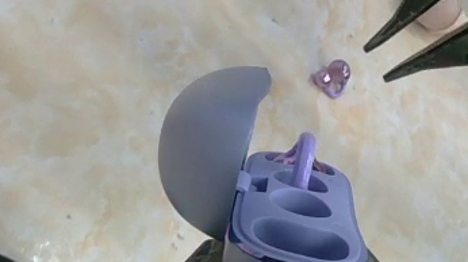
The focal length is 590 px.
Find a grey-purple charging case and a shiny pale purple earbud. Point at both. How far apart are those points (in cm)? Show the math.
Grey-purple charging case: at (284, 226), depth ≈ 11.4 cm
Shiny pale purple earbud: at (332, 77), depth ≈ 44.7 cm
Offset in the image plane ≈ 9.7 cm
Depth offset = 44.7 − 11.4 = 33.3 cm
Distance = √(offset in the image plane² + depth offset²) = √(9.7² + 33.3²) = 34.7 cm
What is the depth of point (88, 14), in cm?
33.3
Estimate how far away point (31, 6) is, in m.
0.31
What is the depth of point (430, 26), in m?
0.55
